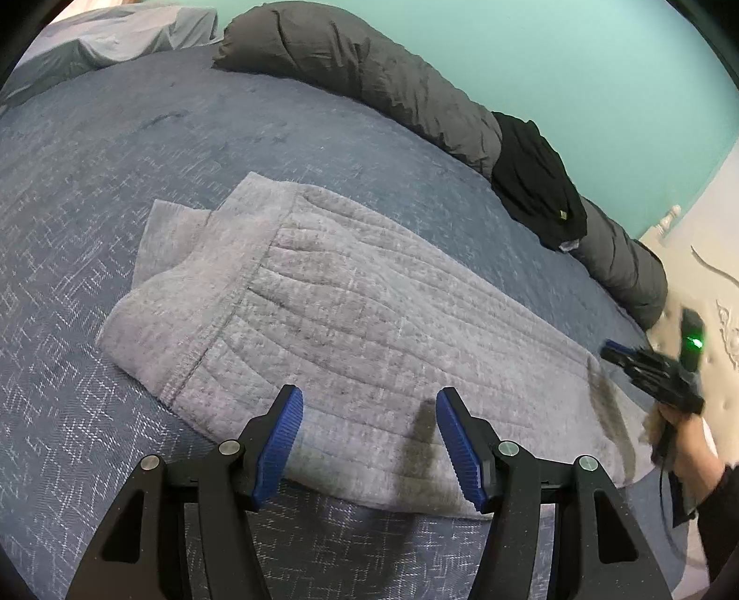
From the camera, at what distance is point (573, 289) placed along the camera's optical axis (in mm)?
557

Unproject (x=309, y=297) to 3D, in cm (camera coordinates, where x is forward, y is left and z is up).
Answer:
(13.6, 2.9, 0.1)

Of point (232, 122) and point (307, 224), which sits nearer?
point (307, 224)

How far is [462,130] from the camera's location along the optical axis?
608mm

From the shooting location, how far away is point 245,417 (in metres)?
0.102

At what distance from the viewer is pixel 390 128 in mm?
550

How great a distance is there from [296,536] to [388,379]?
0.319ft

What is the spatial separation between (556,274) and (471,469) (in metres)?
0.630

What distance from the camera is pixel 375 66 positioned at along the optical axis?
501 millimetres

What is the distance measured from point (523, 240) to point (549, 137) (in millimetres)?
650

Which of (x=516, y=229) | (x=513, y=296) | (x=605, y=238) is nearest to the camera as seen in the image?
(x=513, y=296)

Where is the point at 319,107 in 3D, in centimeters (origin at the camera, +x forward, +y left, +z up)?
(46.0, 9.7, 37.5)

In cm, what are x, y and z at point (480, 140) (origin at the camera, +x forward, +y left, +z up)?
(62.0, -28.4, 41.5)

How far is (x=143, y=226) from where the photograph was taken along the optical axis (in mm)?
151

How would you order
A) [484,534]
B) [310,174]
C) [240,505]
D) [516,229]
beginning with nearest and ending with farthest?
1. [240,505]
2. [484,534]
3. [310,174]
4. [516,229]

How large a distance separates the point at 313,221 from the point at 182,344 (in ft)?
0.331

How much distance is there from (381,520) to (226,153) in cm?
34.7

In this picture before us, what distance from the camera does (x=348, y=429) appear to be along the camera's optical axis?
121 millimetres

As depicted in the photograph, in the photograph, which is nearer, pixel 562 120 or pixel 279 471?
pixel 279 471

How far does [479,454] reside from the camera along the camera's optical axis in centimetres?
7.2

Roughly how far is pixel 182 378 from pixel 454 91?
0.868m

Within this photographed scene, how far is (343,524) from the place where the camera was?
11.9cm

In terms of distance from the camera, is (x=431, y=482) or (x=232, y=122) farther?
(x=232, y=122)
